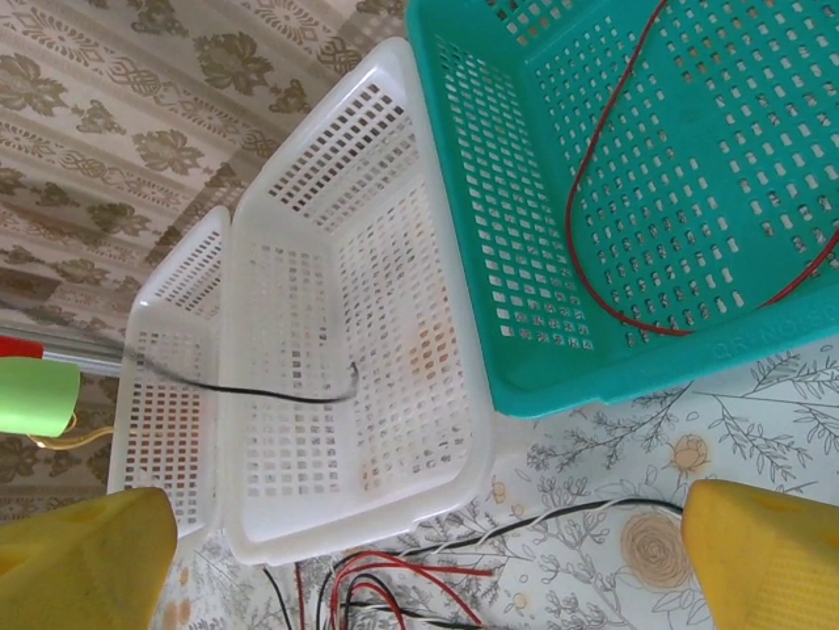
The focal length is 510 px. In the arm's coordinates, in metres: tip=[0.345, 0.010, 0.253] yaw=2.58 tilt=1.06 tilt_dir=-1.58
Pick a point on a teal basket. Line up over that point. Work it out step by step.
Teal basket: at (709, 200)
Going straight down, the gripper lands at: (753, 516)
Error right in the picture ≈ 0.020 m, ignoring height (the point only appears left of the landing spot because of the viewpoint)
Error up in the picture ≈ 0.176 m
Picture right, in the arm's axes = (cos(yaw), sin(yaw)) = (cos(2.58), sin(2.58)) = (-0.846, 0.533)
Picture up, in the arm's axes = (-sin(yaw), cos(yaw)) = (-0.533, -0.846)
Move = error right × picture right + error up × picture up = 0.020 × (-0.846, 0.533) + 0.176 × (-0.533, -0.846) = (-0.111, -0.138) m
New position = tip + move = (0.345, 0.010) + (-0.111, -0.138) = (0.234, -0.128) m
Distance to move = √((-0.111)² + (-0.138)²) = 0.177 m
Lined up before moving (within 0.02 m)? 0.177 ≥ 0.02, so no
